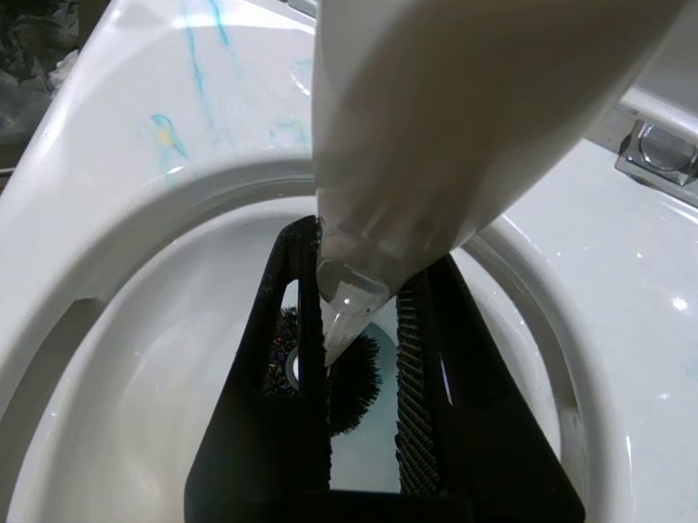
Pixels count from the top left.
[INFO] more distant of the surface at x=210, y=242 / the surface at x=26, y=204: The surface at x=210, y=242
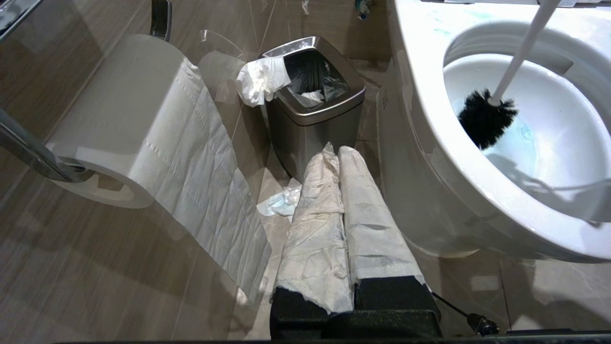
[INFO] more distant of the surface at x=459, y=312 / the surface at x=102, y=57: The surface at x=459, y=312
